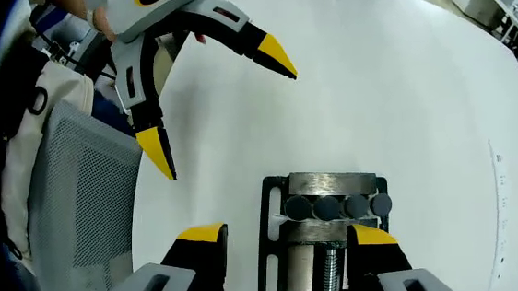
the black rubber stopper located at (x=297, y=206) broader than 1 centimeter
Yes.
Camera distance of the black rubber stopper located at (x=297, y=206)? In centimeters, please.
14.2 centimeters.
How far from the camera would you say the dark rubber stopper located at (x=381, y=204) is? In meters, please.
0.132 meters.
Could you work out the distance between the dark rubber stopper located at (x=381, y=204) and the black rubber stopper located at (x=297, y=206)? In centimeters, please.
6.7 centimeters.
